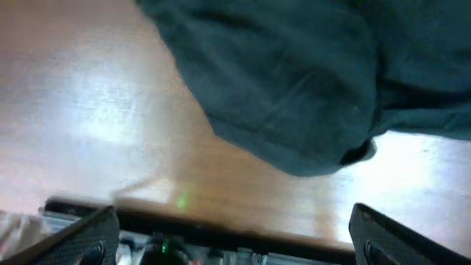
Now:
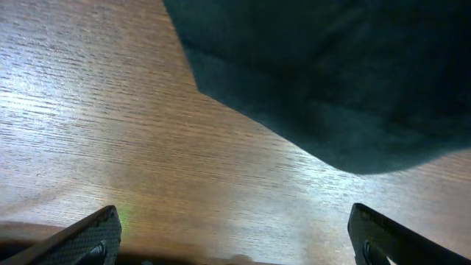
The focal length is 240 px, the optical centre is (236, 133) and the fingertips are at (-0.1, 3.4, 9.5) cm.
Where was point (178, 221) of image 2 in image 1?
[215, 201]
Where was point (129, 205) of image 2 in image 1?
[187, 190]
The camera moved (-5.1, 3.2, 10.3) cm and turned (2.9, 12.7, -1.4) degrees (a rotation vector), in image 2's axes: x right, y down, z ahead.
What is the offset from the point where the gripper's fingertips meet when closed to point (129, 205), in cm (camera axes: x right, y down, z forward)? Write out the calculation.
Same point in image 1: (187, 190)
Lens distortion: small
Without the rotation = (187, 190) rotated by (-2.9, -12.7, 1.4) degrees = (125, 206)
Parallax in x = 125 - 129 = -4 px, too small to triangulate
Depth by eye ≈ 17.1 cm
Right of the camera = (x - centre x) × depth / focal length = (129 - 236) × 17.1 / 240 = -7.6 cm
Down from the camera = (y - centre y) × depth / focal length = (205 - 133) × 17.1 / 240 = 5.1 cm
From the fingertips = (right, down, depth) - fingertips = (-7.6, 5.1, 17.1) - (-0.1, 3.4, 9.5) = (-7.5, 1.7, 7.6) cm
Between the fingers? no
